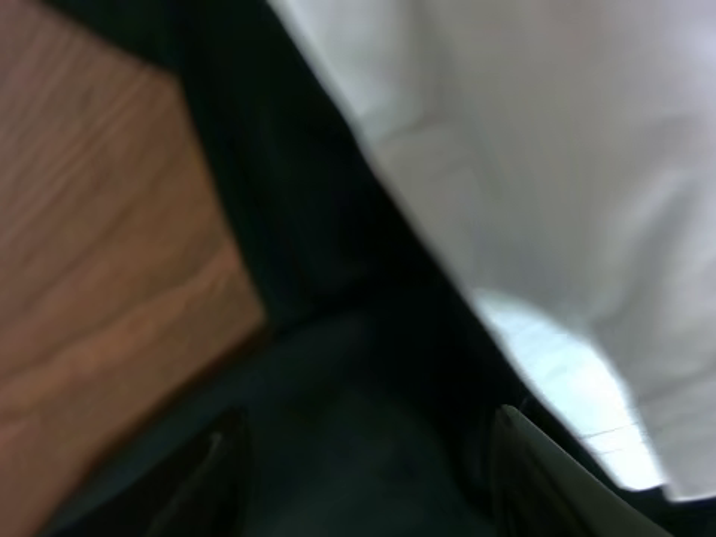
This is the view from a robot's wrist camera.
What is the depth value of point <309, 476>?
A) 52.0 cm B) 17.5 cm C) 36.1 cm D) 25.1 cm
B

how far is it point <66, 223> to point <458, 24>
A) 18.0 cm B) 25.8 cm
A

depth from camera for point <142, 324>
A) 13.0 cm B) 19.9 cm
B

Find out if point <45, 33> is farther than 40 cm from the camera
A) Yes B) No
B

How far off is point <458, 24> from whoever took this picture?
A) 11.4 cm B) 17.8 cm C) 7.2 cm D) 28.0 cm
A

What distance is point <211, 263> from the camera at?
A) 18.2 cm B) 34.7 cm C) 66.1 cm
A

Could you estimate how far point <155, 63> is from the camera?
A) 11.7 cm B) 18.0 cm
B

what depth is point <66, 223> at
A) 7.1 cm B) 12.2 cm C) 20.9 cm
C

